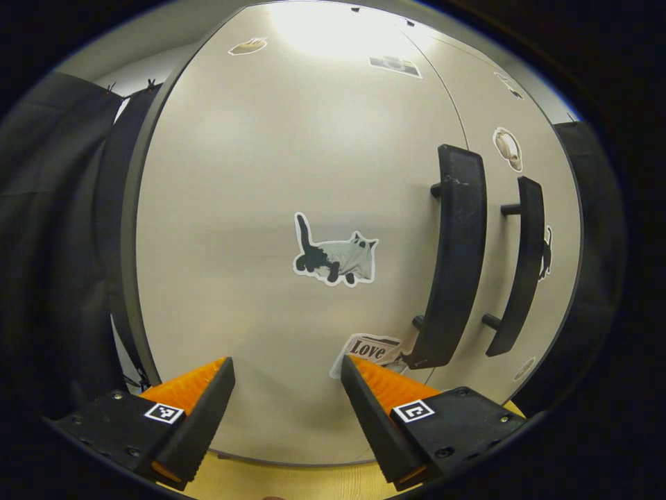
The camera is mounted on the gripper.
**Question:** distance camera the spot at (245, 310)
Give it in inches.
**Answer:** 4.8 in

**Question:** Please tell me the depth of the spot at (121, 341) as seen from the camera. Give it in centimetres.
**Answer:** 51.9 cm

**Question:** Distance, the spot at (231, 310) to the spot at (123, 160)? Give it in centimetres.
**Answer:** 92.0 cm

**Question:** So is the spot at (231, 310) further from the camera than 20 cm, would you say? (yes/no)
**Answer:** no

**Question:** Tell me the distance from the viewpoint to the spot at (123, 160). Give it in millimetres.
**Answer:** 491 mm

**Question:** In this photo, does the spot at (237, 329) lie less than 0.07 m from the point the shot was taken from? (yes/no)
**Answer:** no

